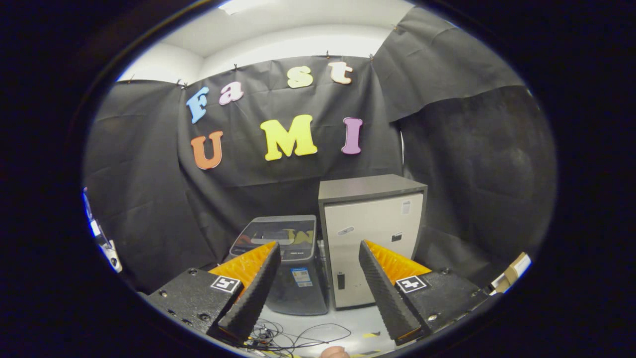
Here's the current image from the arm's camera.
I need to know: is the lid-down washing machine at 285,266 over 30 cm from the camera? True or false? True
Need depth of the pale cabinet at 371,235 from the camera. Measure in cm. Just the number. 52.8
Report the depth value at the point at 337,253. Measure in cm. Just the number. 53.7
